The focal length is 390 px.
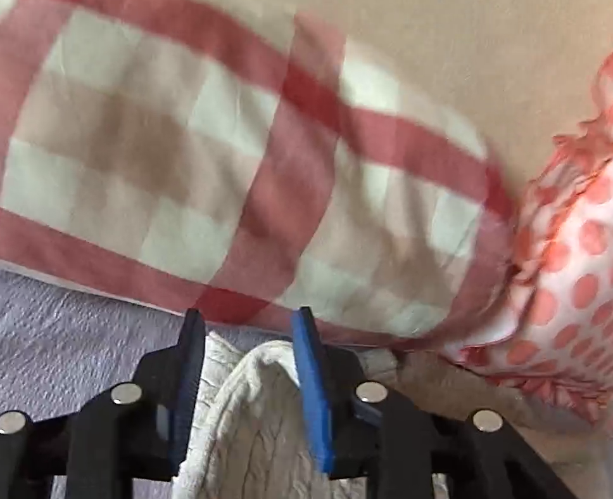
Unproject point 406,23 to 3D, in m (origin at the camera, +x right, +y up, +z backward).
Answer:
(0.079, 0.163, -0.246)

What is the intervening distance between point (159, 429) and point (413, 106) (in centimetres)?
19.8

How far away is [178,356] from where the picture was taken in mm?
90

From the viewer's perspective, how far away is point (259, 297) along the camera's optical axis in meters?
0.182

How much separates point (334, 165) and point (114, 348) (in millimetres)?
142

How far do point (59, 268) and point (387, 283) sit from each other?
0.157m

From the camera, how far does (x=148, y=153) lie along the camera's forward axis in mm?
139

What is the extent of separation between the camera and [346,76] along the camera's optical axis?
198 mm

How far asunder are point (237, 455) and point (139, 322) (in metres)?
0.089

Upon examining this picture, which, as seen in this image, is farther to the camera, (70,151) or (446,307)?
(446,307)

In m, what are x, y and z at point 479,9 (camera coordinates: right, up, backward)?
(0.140, 0.177, -0.234)

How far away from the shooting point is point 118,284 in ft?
0.530

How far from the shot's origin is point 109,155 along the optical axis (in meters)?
0.133

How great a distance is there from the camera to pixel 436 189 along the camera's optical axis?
0.197 meters

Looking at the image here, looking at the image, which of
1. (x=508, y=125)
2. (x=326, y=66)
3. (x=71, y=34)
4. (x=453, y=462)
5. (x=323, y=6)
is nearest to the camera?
(x=453, y=462)

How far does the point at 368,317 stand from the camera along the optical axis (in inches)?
8.01

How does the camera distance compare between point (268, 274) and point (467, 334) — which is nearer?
point (268, 274)

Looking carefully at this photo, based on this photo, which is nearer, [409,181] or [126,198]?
[126,198]

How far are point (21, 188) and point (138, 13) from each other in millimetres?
91

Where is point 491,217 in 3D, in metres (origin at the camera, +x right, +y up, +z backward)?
(0.109, 0.017, -0.209)

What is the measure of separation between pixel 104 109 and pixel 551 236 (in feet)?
1.015

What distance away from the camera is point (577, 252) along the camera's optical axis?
0.818ft

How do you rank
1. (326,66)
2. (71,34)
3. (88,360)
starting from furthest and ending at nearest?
(326,66) → (88,360) → (71,34)
